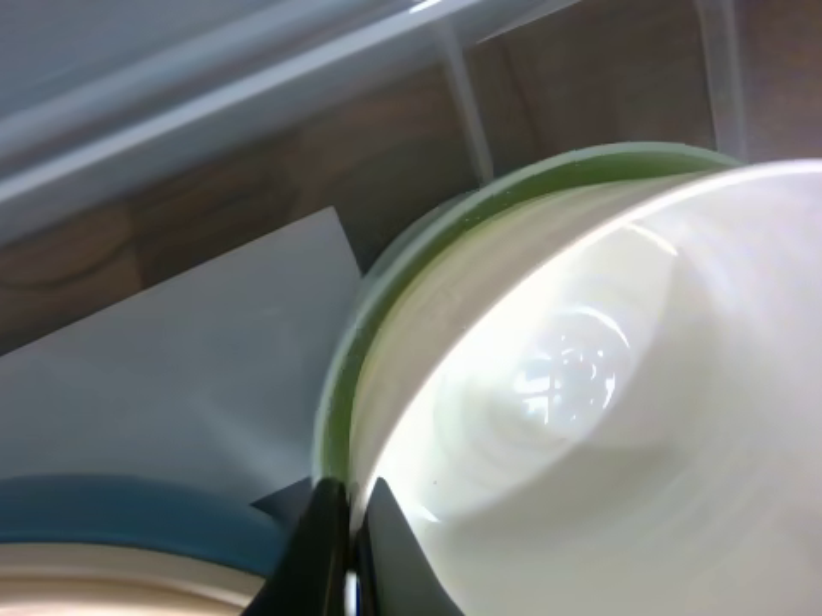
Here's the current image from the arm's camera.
<question>Looking at the image, how far left or right of the fingertips is the white bowl at column 631, row 394 (meters)? Roughly is fine.</question>
<answer>0.07 metres to the right</answer>
<question>Distance of the white bowl at column 631, row 394 from the lens (meters)? Roughly is fine.</question>
<answer>0.14 metres</answer>
